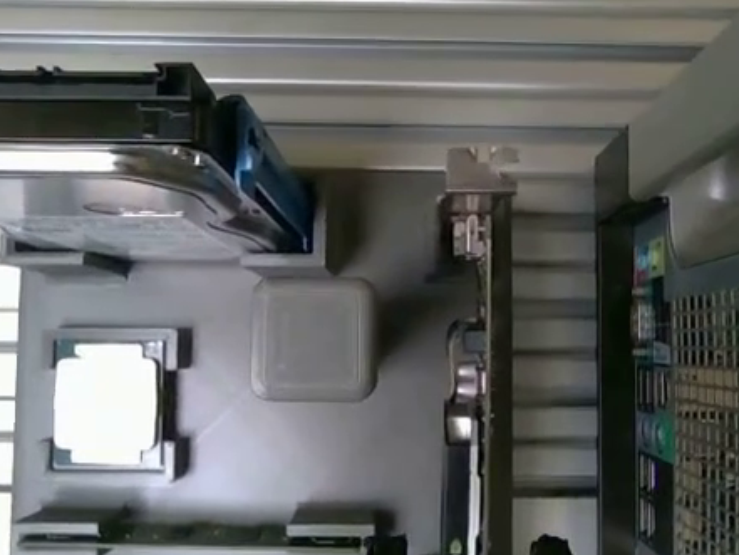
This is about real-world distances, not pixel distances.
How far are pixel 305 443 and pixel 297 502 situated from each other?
26mm

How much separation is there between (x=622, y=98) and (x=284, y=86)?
156 millimetres

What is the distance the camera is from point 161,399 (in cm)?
28.2

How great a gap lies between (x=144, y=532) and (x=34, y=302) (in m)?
0.112

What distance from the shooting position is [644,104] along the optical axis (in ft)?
0.979

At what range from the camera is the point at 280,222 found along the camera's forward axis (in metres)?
0.232

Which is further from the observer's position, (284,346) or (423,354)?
(423,354)

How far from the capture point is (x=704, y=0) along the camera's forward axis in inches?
11.91

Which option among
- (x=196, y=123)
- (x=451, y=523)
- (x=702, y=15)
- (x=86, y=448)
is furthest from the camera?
(x=702, y=15)

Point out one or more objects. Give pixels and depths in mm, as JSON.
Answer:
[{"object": "gpu", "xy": [468, 451], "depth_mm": 209}, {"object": "ribbed aluminium worktop", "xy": [300, 0], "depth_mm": 316}, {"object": "silver hard drive", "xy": [64, 202], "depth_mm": 185}, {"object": "narrow memory stick", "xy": [190, 534], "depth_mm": 275}, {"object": "square metal-lidded processor", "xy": [104, 401], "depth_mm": 281}]

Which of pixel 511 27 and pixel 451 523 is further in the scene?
pixel 511 27

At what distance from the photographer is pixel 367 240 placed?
0.296m

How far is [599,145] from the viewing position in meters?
0.298

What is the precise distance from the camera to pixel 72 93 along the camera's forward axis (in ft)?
0.499

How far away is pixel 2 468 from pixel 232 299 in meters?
0.129

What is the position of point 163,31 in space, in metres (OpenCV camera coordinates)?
(-0.095, -0.115, 0.319)

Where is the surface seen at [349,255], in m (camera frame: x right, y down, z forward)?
(-0.008, -0.009, 0.296)

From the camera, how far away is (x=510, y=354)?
291mm
